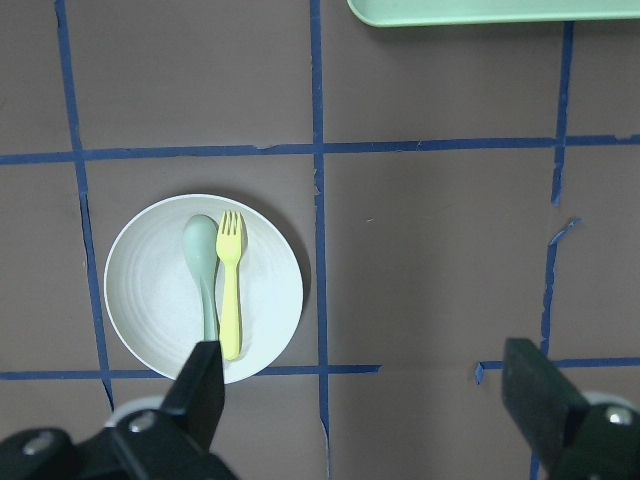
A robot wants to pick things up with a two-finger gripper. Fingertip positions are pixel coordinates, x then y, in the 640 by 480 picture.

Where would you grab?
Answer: [[182, 276], [250, 282]]

